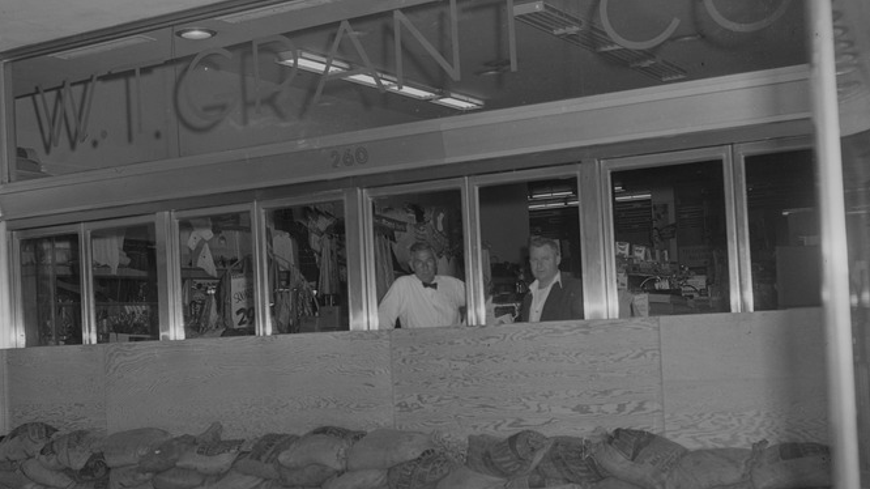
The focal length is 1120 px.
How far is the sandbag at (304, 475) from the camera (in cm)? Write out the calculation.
Edge pixels: (278, 473), (338, 473)
Real size ≈ 33.4 cm
Size in pixels = 338 - 278 = 60 px
Depth = focal length * real size / size in pixels = 1120 * 33.4 / 60 = 623.5 cm
